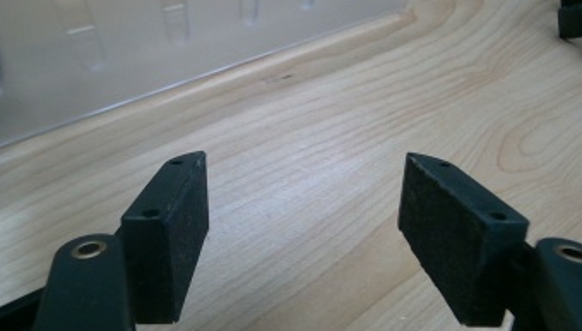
[request] Please identify which of the point at (228, 141) and the point at (48, 175) is nearest the camera.
[reply] The point at (48, 175) is the nearer one.
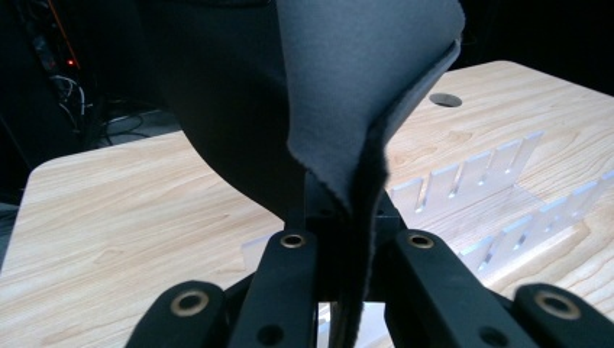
[request] Please identify which of the point at (548, 89) and the point at (590, 263) is nearest the camera.
[reply] The point at (590, 263) is the nearer one.
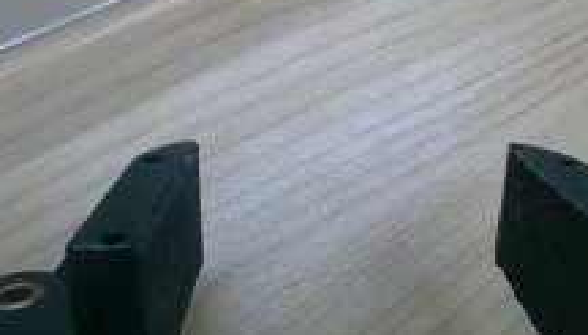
[request] Please identify which of the point at (55, 257) and the point at (586, 246) is nearest the camera.
[reply] The point at (586, 246) is the nearer one.
